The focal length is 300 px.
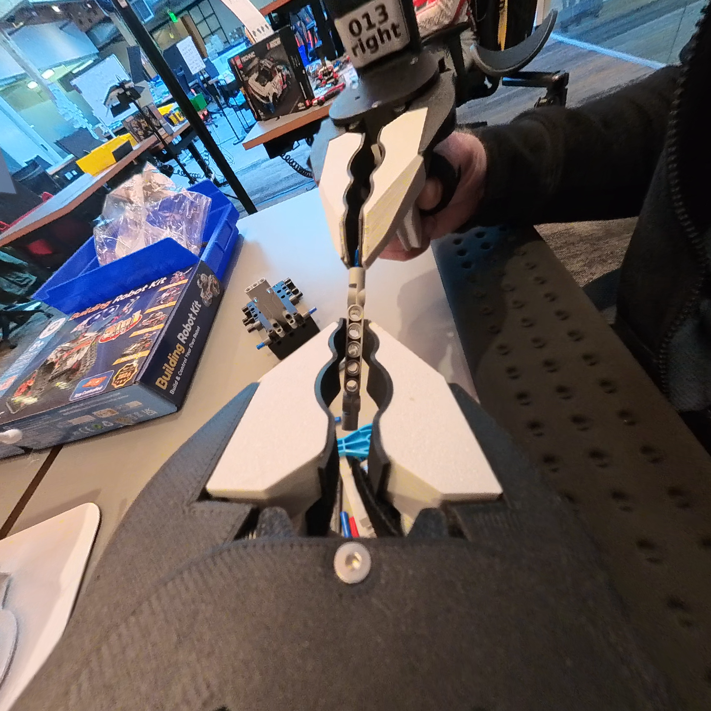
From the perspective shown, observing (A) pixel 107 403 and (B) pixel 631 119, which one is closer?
(B) pixel 631 119

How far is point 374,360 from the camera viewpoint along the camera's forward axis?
0.345ft

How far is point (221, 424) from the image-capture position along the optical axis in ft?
0.262

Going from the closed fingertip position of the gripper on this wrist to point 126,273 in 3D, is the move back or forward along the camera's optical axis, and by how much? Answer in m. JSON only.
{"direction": "forward", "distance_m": 0.299}

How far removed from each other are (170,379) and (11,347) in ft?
13.002

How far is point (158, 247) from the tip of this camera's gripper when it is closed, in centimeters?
41.1

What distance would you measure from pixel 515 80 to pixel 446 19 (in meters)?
1.260

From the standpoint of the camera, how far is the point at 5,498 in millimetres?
357

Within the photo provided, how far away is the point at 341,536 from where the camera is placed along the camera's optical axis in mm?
203

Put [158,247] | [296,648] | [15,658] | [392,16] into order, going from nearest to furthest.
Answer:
[296,648], [392,16], [15,658], [158,247]

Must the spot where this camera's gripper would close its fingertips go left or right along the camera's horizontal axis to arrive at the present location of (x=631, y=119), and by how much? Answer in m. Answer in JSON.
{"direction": "right", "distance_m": 0.222}

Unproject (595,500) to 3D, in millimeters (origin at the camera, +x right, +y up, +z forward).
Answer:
(126, -76, 156)

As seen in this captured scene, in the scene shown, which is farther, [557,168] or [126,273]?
[126,273]

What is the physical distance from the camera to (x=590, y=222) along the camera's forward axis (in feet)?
4.208

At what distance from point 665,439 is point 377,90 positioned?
0.866 feet

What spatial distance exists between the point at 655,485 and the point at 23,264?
173.62 inches

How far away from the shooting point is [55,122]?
15.877 feet

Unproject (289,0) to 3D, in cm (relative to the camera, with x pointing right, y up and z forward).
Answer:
(-41.3, 220.7, 185.5)

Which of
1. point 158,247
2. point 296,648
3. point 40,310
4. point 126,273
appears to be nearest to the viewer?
point 296,648

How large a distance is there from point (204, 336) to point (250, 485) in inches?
15.44

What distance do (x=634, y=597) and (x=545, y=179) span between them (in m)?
0.285

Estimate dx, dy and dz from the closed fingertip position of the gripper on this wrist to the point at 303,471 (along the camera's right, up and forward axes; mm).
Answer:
(-12, -42, -84)

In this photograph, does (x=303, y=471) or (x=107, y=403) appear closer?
(x=303, y=471)

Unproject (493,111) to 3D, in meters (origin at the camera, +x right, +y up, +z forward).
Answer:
(1.017, 1.802, 2.204)

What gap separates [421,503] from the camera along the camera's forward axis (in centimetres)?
6.5

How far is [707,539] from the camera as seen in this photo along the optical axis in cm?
13.4

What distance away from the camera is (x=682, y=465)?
0.499 ft
